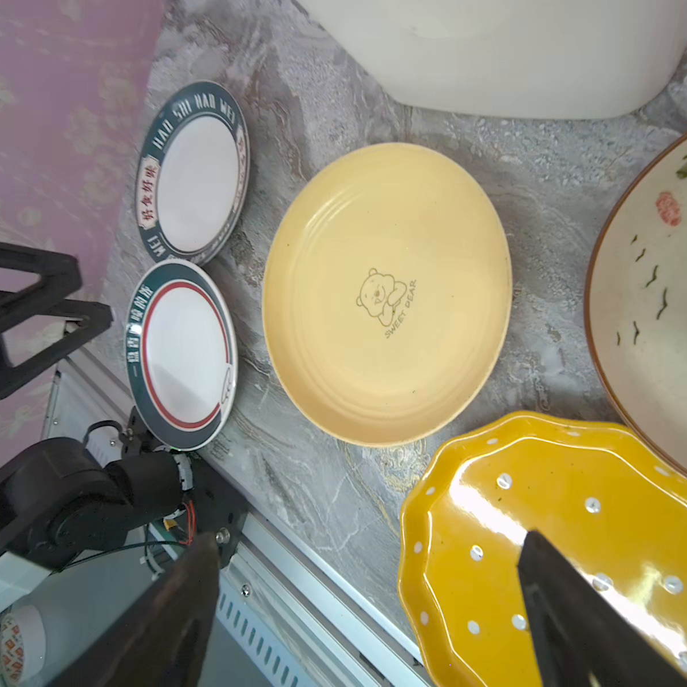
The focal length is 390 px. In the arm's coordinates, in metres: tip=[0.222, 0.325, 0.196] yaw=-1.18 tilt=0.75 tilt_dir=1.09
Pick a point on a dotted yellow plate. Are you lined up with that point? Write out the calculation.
Dotted yellow plate: pixel (604, 536)
Spot straight below the gripper: (504, 441)
Offset right in the image ≈ 0.051 m
Offset up in the image ≈ -0.046 m
Image right, in the arm's axes = (cos(yaw), sin(yaw)) = (cos(-1.18), sin(-1.18)) = (0.381, -0.925)
Image up, in the arm's axes = (-sin(yaw), cos(yaw)) = (0.925, 0.381)
Move = offset right · image right + offset up · image up = 0.051 · (0.381, -0.925) + (-0.046) · (0.925, 0.381) = (-0.023, -0.065) m
Target = tip + move = (0.222, 0.325) + (-0.023, -0.065) = (0.199, 0.260) m
Distance to move = √((-0.023)² + (-0.065)²) = 0.069 m
Lined up (within 0.02 m)? 0.069 ≥ 0.02, so no
